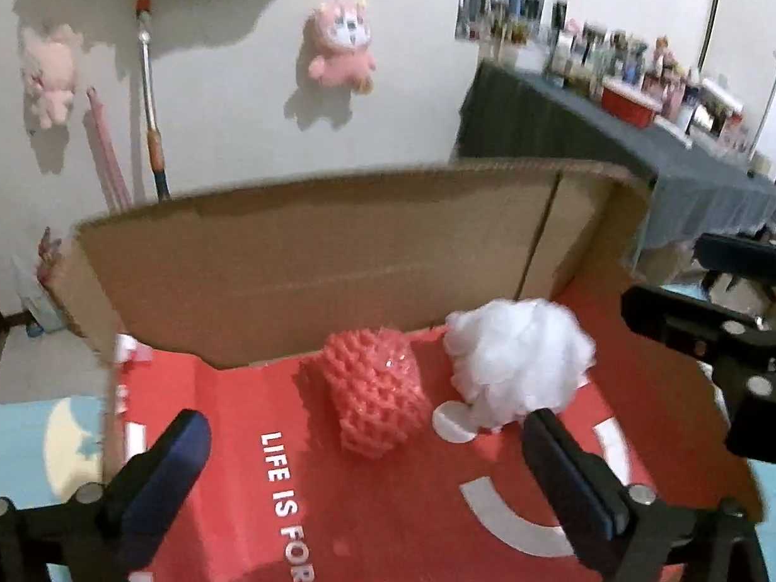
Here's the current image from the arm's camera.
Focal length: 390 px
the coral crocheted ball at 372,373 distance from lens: 21.7 cm
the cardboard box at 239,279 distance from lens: 23.1 cm
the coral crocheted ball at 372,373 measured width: 5.3 cm
